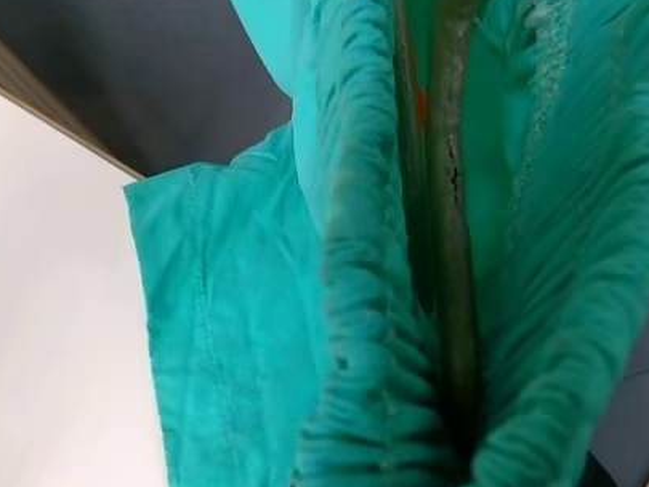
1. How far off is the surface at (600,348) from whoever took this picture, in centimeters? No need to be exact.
6 centimeters
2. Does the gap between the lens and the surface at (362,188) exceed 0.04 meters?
Yes
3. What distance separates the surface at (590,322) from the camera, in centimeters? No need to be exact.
6 centimeters
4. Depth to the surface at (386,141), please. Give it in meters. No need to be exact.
0.07 meters
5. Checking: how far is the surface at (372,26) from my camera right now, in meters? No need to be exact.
0.07 meters
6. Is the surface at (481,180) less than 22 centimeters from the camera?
Yes
